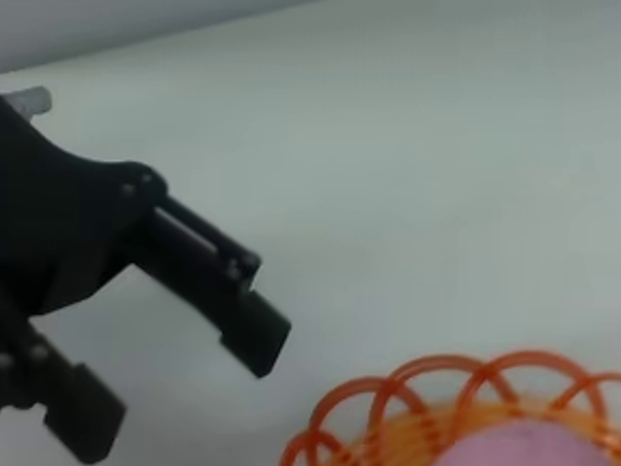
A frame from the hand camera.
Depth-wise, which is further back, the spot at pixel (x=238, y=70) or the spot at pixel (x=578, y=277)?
The spot at pixel (x=238, y=70)

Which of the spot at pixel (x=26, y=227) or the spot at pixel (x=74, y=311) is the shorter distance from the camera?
The spot at pixel (x=26, y=227)

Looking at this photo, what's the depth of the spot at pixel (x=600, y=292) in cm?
Approximately 49.0 cm

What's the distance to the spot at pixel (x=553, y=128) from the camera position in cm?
Approximately 61.9 cm

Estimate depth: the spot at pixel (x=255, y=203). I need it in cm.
Approximately 58.8 cm

